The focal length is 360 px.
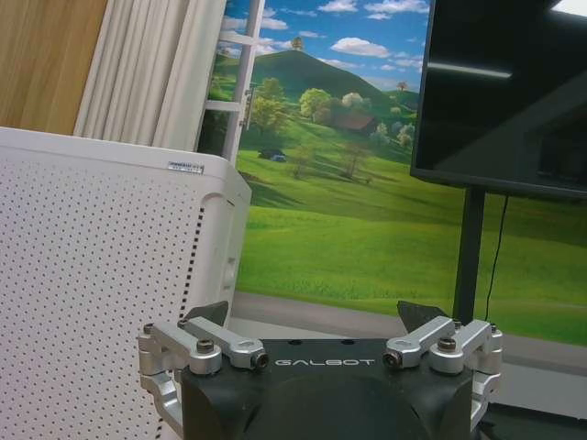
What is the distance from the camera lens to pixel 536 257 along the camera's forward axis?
109.7cm

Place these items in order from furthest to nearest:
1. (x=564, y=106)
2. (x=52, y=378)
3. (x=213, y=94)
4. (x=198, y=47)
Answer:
(x=213, y=94)
(x=198, y=47)
(x=564, y=106)
(x=52, y=378)

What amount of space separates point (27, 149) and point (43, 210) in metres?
0.13

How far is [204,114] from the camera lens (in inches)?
49.33

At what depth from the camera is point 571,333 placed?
41.76 inches

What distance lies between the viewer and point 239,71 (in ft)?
4.17

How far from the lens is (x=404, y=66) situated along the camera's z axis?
1218mm

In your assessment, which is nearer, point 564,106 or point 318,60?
point 564,106

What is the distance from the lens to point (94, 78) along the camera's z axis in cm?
113.3

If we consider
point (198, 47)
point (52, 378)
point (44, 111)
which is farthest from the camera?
point (198, 47)

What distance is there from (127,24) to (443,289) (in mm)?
1314

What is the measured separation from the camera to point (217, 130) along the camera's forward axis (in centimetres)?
124.7

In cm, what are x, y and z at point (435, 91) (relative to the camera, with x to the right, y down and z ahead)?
(35.8, -34.1, 91.7)

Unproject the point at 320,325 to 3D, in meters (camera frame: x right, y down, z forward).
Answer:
(0.080, 0.317, 1.129)

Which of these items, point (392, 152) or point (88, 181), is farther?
point (392, 152)

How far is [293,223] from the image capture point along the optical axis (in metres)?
1.18

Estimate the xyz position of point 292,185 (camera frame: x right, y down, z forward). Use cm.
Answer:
(-0.9, -12.9, 119.7)

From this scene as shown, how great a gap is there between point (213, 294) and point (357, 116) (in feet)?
2.58

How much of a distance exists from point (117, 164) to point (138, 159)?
43 mm

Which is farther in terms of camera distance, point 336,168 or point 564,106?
point 336,168

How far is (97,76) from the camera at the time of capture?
1.13 meters

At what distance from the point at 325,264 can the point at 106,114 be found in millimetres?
832

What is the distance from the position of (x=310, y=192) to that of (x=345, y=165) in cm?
14.5
